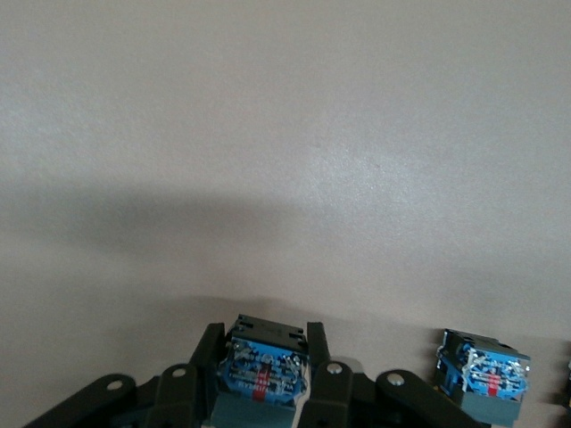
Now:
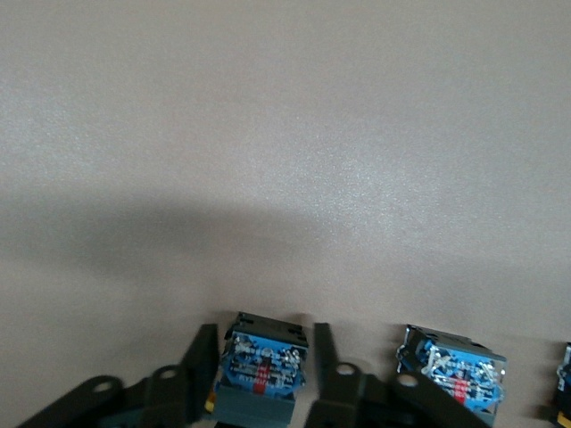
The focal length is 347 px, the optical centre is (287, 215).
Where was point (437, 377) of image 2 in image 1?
[475, 373]
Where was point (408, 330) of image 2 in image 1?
[446, 333]
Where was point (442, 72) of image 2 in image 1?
[475, 117]
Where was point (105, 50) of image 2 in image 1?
[191, 105]
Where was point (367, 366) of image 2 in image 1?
[412, 364]
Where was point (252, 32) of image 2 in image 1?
[314, 87]
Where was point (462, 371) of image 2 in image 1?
[495, 368]
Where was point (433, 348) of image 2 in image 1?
[471, 350]
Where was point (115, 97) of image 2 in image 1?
[201, 145]
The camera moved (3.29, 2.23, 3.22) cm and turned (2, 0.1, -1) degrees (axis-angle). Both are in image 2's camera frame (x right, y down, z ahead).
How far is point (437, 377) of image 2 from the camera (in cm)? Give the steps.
Match in image 1: (475, 373)
Lens distortion: small
Corrected for the turn = (475, 373) rotated by (-2, -0.1, 1) degrees = (474, 391)
Parallax in x = 474 - 437 = 37 px
Pixels from centre = 474 - 287 = 187 px
Depth = (focal length * move right - pixels from centre * move ahead) / parallax = (347 * 3.29 - 187 * 3.22) / 37 = (1141.63 - 602.14) / 37 = 539.49 / 37 = 14.6 cm
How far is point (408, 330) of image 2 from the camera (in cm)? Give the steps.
Match in image 1: (446, 333)
Lens distortion: small
Corrected for the turn = (446, 333) rotated by (-2, -0.1, 1) degrees = (445, 349)
Parallax in x = 445 - 408 = 37 px
Pixels from centre = 445 - 287 = 158 px
Depth = (focal length * move right - pixels from centre * move ahead) / parallax = (347 * 3.29 - 158 * 3.22) / 37 = (1141.63 - 508.76) / 37 = 632.87 / 37 = 17.1 cm
